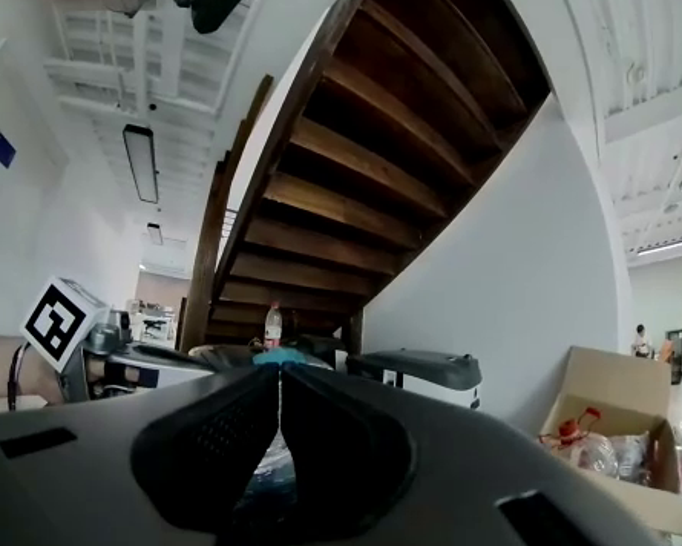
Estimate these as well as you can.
How far away from the viewer does the surface at (459, 230) sit? Round it.

1.5 m

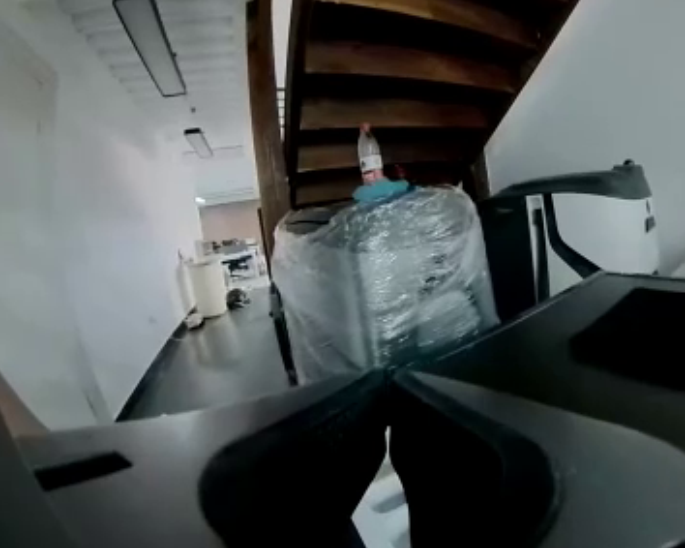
How far away from the viewer does the surface at (219, 312) sit? Round it.

4.2 m

